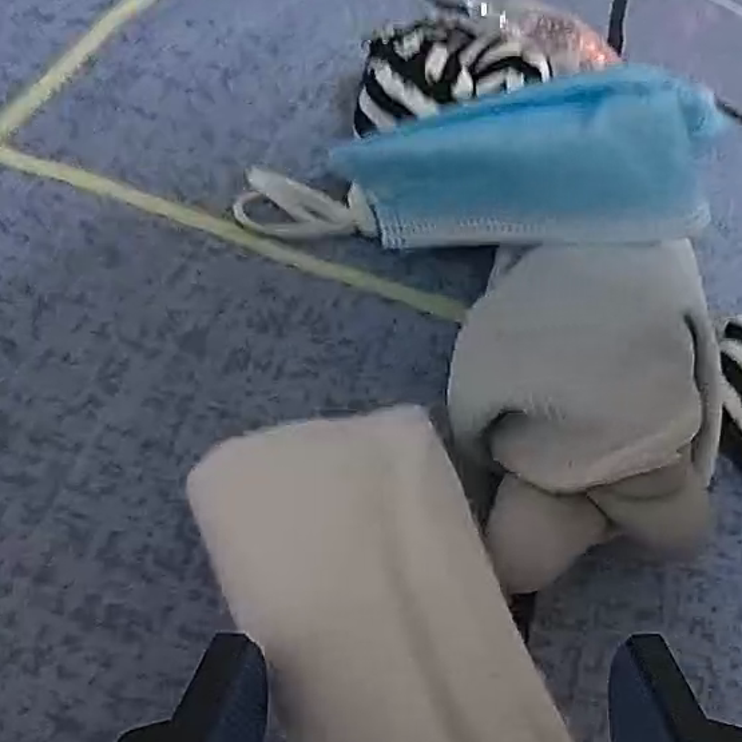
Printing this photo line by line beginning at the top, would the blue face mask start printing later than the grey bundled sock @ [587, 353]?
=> No
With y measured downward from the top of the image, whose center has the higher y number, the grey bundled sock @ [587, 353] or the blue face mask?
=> The grey bundled sock
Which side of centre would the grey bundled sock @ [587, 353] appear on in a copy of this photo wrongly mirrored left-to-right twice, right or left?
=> Right
